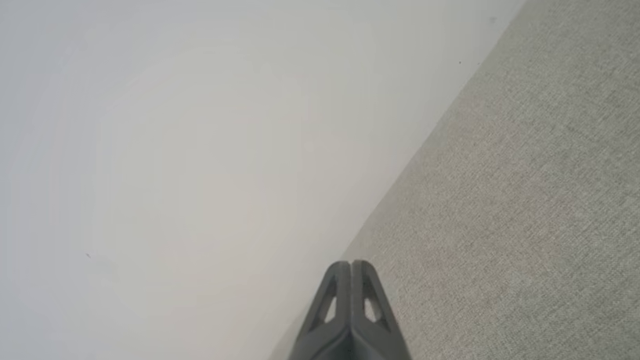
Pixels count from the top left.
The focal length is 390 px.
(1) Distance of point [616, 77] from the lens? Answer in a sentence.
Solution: I'd estimate 199 mm.
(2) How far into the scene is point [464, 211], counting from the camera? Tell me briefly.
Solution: Approximately 265 mm.
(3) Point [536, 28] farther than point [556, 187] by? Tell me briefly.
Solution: Around 106 mm, I think.
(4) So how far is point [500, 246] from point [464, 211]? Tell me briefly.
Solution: Best guess: 51 mm.
